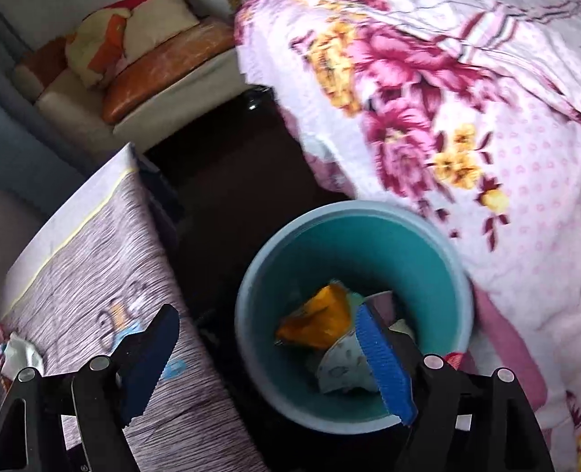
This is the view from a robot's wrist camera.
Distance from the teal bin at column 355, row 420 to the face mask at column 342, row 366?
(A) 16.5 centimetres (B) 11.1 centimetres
B
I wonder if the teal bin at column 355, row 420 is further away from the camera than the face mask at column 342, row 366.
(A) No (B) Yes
A
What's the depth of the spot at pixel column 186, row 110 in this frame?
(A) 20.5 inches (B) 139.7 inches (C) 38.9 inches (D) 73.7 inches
C
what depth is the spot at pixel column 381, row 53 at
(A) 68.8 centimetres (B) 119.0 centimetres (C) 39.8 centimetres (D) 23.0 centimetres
D
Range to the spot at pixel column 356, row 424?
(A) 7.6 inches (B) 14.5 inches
A
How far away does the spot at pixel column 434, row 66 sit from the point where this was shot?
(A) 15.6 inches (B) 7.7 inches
B
